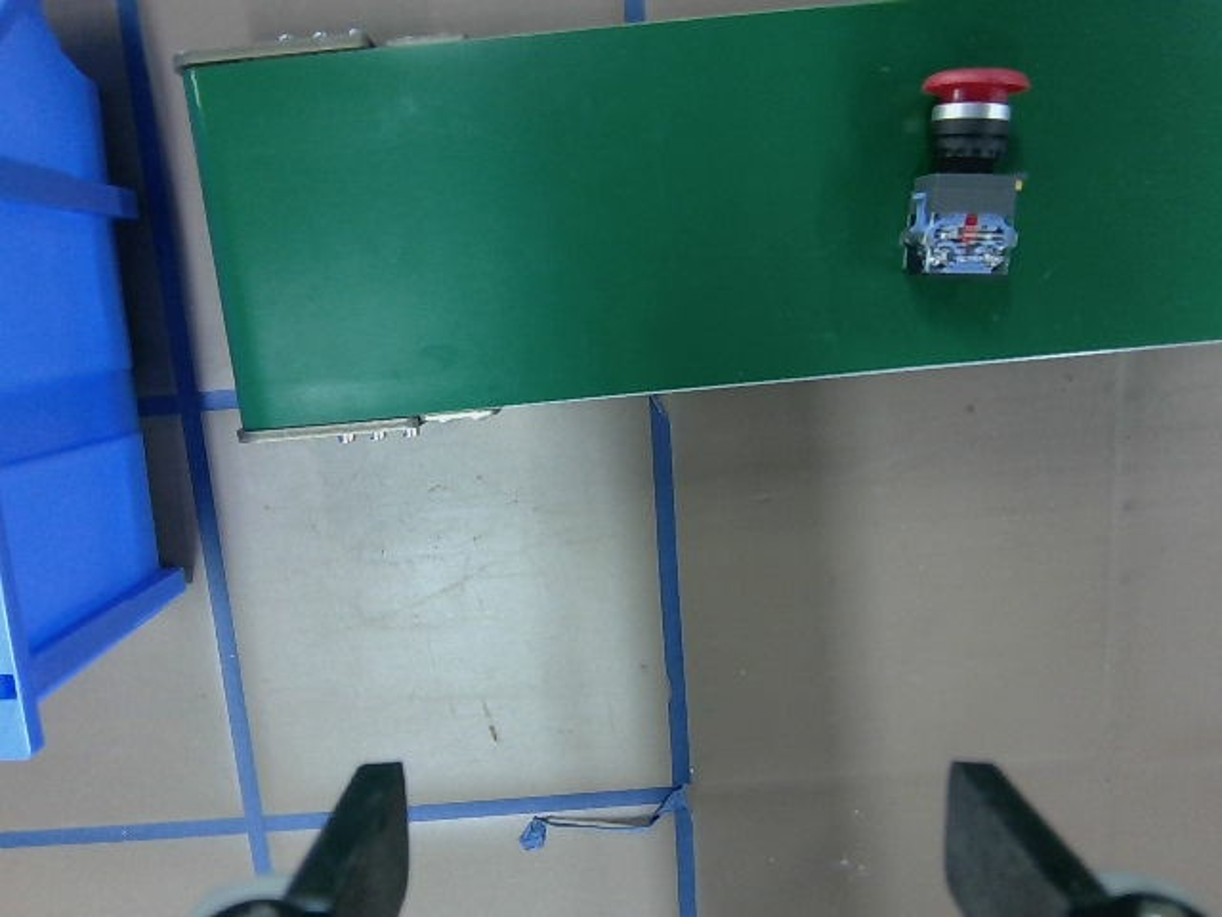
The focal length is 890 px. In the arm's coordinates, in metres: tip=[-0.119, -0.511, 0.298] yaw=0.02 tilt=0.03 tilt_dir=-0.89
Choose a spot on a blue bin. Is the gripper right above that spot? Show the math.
Blue bin: pixel (83, 577)
Where the gripper would land: (633, 491)
Gap right in the image: about -0.247 m
Gap up in the image: about -0.020 m
Image right, in the arm's axes = (cos(yaw), sin(yaw)) = (cos(0.02), sin(0.02)) = (1.000, 0.020)
Image up, in the arm's axes = (-sin(yaw), cos(yaw)) = (-0.020, 1.000)
Move = gap right * image right + gap up * image up = -0.247 * (1.000, 0.020) + (-0.020) * (-0.020, 1.000) = (-0.247, -0.025) m
Target = tip + move = (-0.119, -0.511) + (-0.247, -0.025) = (-0.366, -0.536) m
Length of the move = sqrt((-0.247)^2 + (-0.025)^2) = 0.248 m
Lined up (within 0.02 m)? 0.248 >= 0.02, so no
